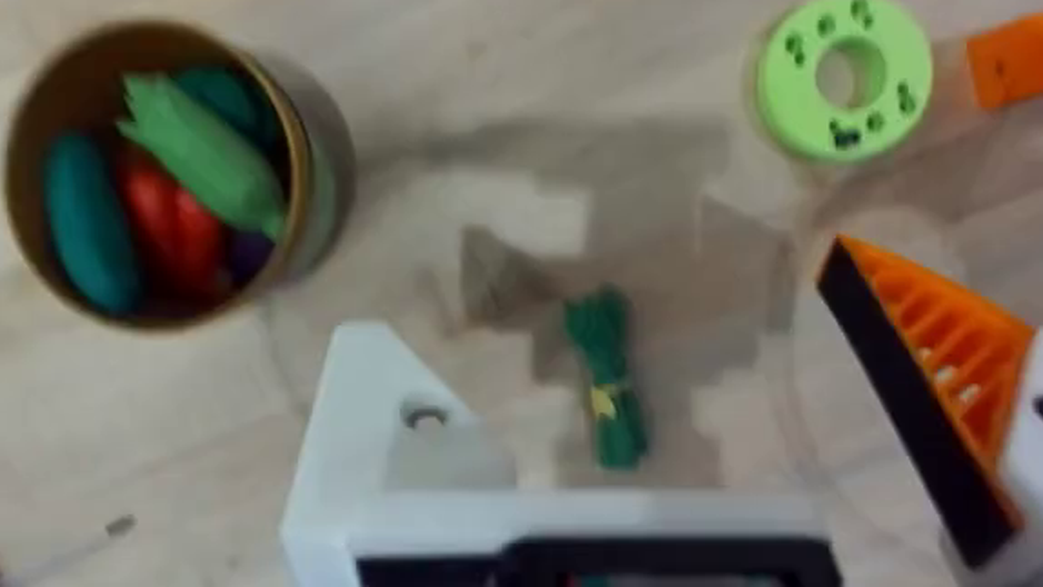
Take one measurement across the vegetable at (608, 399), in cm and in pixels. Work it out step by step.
Physical size: about 10.1 cm
Opposite edges: (592, 293), (620, 469)
Size in pixels = sqrt((620 - 592)^2 + (469 - 293)^2) = 178 px
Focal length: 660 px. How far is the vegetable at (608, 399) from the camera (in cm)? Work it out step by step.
Depth = focal length * physical size / size in pixels = 660 * 10.1 / 178 = 37.4 cm
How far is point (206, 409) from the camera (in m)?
0.405
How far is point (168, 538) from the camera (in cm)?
40.2
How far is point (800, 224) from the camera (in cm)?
39.1
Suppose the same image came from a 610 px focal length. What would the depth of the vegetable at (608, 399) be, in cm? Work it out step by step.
Depth = focal length * physical size / size in pixels = 610 * 10.1 / 178 = 34.6 cm
